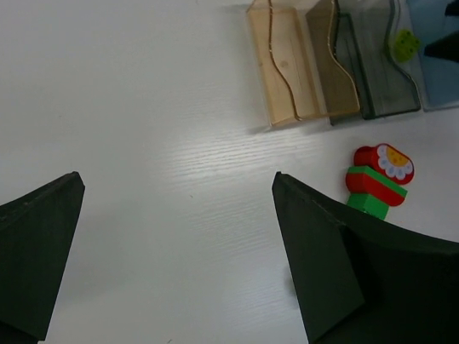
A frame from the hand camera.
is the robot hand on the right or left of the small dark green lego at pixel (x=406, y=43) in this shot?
Left
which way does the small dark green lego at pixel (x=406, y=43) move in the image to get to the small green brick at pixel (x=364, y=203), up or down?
Down
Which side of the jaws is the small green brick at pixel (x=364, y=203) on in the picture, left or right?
Right
